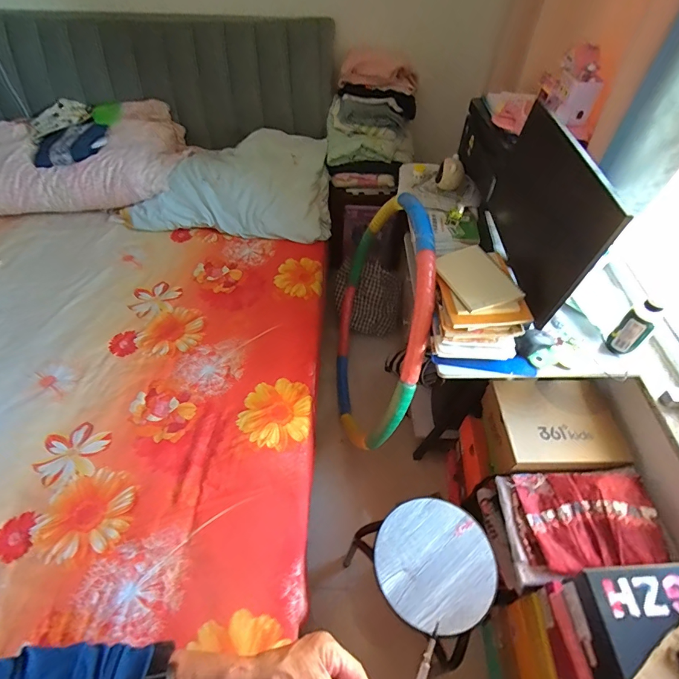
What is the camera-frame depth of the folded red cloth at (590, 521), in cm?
90.5
